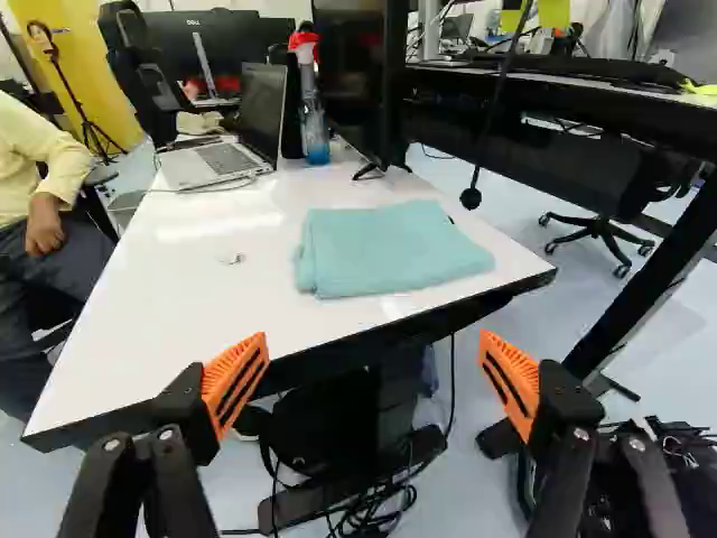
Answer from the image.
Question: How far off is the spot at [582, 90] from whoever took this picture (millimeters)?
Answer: 370 mm.

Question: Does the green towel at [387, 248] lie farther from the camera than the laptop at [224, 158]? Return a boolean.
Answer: False

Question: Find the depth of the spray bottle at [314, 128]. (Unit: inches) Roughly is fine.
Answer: 27 in.

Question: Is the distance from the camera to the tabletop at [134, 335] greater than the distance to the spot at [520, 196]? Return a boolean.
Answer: False

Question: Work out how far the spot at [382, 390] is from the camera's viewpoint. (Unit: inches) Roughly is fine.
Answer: 18 in.

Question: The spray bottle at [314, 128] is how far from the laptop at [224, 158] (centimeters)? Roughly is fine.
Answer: 26 cm.

